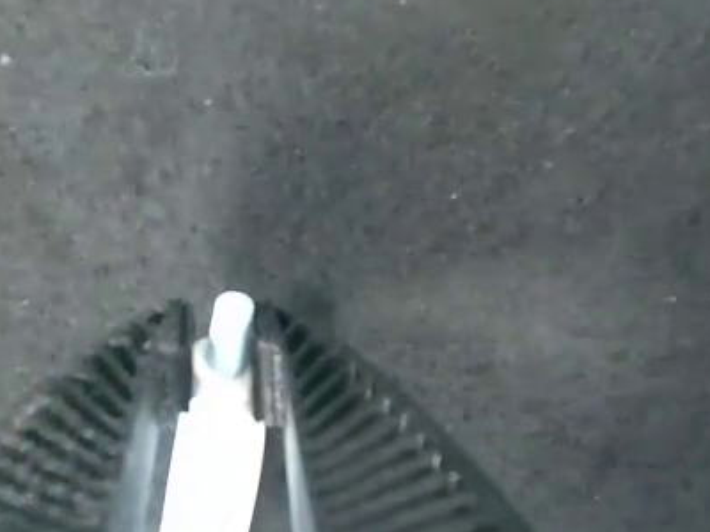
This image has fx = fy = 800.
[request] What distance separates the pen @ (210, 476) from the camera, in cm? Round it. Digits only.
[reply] 14
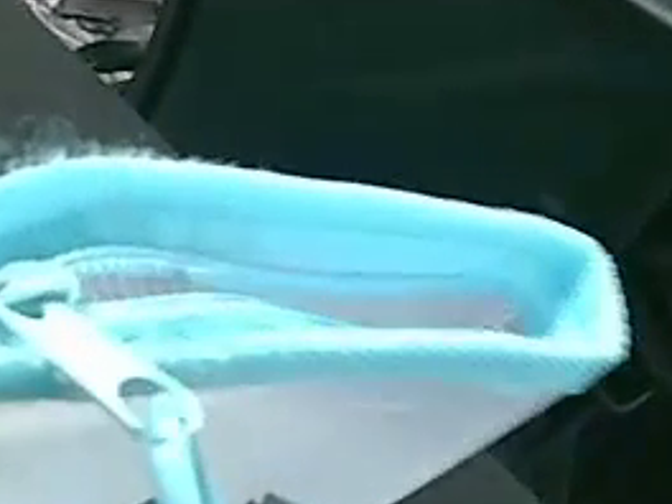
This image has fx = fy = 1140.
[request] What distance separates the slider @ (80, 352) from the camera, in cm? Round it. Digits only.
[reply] 14
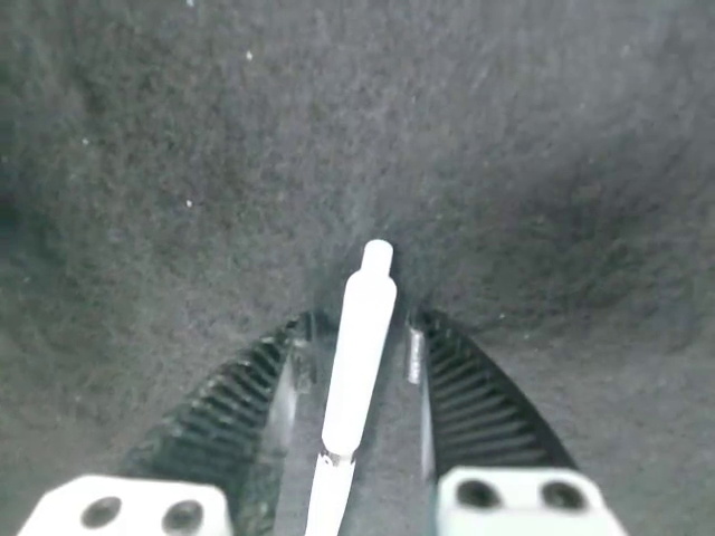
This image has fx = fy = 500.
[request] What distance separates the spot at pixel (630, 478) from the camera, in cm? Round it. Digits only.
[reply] 14
